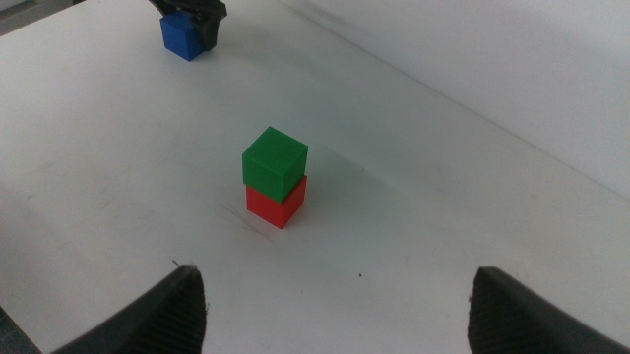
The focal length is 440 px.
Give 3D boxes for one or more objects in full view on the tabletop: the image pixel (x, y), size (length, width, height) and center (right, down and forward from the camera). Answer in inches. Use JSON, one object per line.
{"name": "red cube", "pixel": [276, 213], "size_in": [2.6, 1.4, 1.9], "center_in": [-1.7, 1.4, 19.9]}

